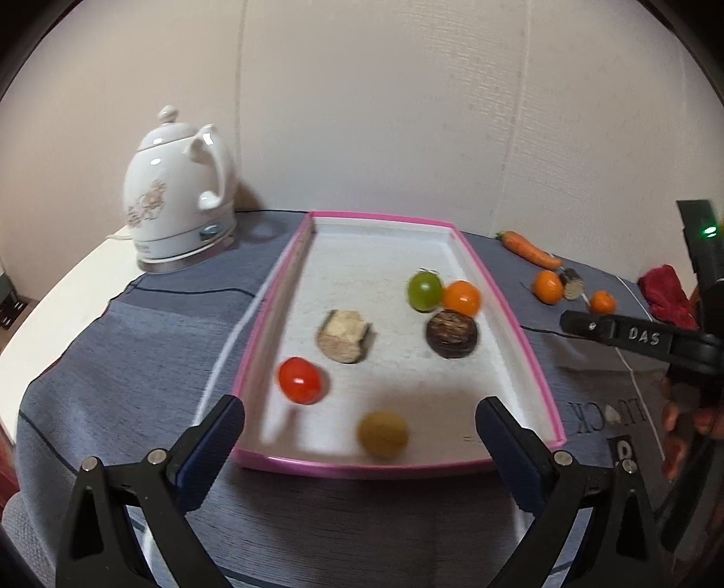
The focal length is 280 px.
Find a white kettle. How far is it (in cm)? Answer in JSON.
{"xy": [179, 187], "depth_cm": 22.7}
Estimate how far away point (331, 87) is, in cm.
27.7
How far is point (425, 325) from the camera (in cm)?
21.1
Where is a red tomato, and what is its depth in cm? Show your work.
Position in the image: (297, 376)
Edges: (284, 361), (317, 401)
Apparent size = sqrt((317 - 284)^2 + (401 - 361)^2) = 52 px
Actual size: about 3.0 cm
Distance = focal length * actual size / apparent size = 280 * 3.0 / 52 = 16.2 cm
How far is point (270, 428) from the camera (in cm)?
15.1
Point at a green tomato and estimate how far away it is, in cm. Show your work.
Position in the image: (423, 286)
Edges: (425, 270), (425, 312)
Apparent size = 312 - 270 = 42 px
Actual size: about 3.6 cm
Distance = focal length * actual size / apparent size = 280 * 3.6 / 42 = 24.0 cm
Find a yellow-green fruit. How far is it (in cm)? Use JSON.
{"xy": [383, 433], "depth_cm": 13.5}
